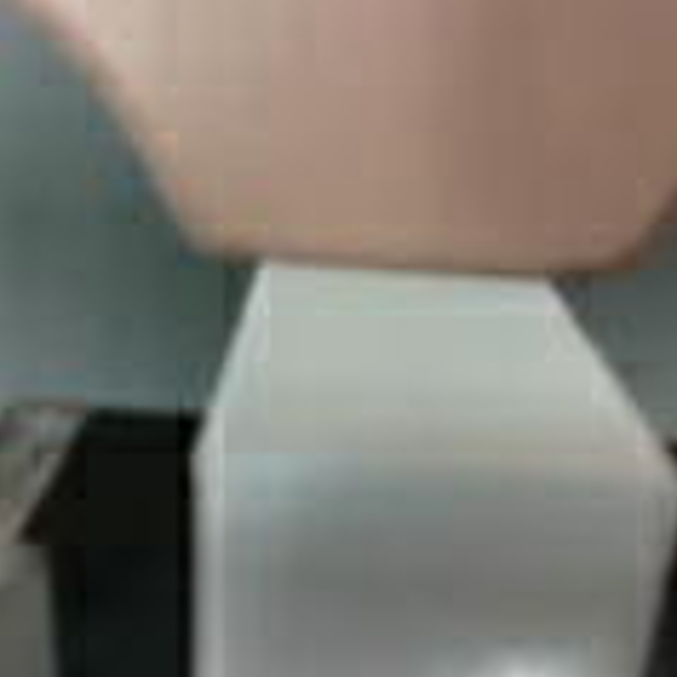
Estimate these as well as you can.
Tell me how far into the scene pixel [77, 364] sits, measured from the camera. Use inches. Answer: approx. 6 in
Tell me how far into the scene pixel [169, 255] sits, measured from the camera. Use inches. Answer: approx. 5 in
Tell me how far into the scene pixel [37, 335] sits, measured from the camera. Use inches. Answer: approx. 6 in
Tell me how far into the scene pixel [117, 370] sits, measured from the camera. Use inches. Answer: approx. 6 in
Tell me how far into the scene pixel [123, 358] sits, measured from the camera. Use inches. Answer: approx. 6 in
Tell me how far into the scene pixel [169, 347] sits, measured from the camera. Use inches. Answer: approx. 6 in
